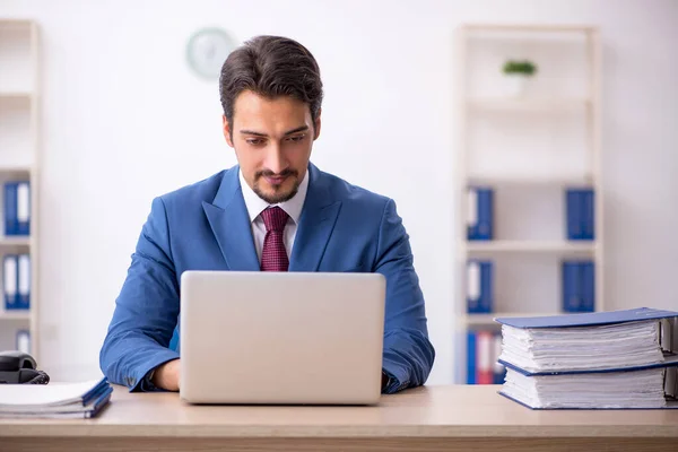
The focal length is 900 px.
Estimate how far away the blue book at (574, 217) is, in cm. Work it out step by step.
Endpoints: (572, 189), (574, 240)
True size ≈ 26.6 cm
Apparent size = √((574 - 572)² + (240 - 189)²) = 51 px
Distance = focal length · true size / apparent size = 900 · 26.6 / 51 = 469.4 cm
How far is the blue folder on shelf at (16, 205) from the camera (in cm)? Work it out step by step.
Endpoints: (17, 181), (16, 236)
True size ≈ 27.3 cm
Apparent size = √((17 - 16)² + (236 - 181)²) = 55 px
Distance = focal length · true size / apparent size = 900 · 27.3 / 55 = 446.7 cm
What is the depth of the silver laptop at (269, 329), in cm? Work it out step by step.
Endpoints: (179, 337), (383, 338)
True size ≈ 33.2 cm
Apparent size = √((383 - 179)² + (338 - 337)²) = 204 px
Distance = focal length · true size / apparent size = 900 · 33.2 / 204 = 146.5 cm
